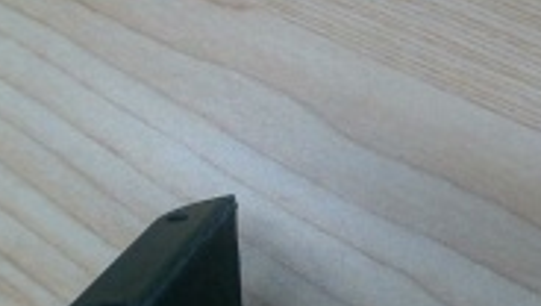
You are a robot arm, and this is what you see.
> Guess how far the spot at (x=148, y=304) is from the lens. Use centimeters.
6.6
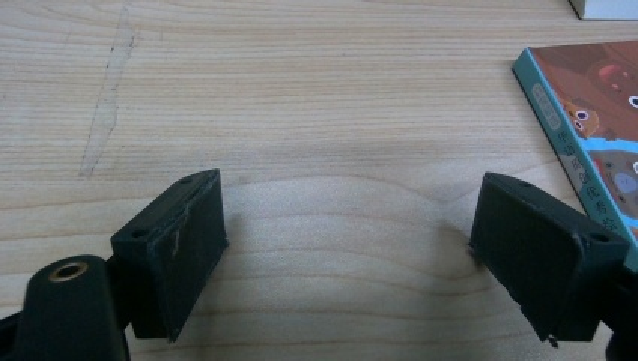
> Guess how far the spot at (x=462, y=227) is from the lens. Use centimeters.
10.4
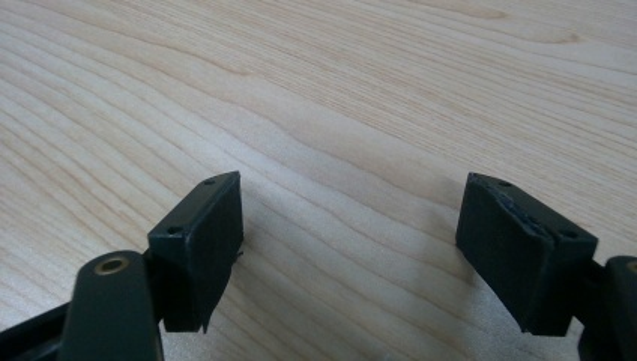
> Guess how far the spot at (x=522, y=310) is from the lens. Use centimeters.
6.9
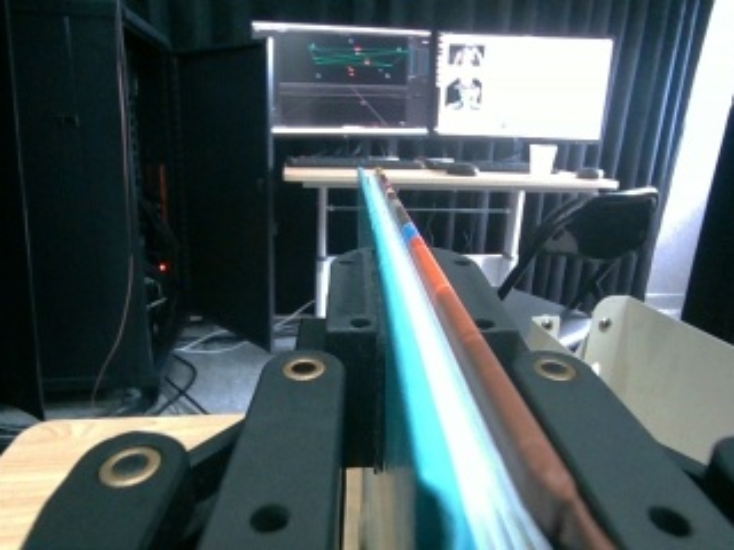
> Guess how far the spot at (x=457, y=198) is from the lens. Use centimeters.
220.9
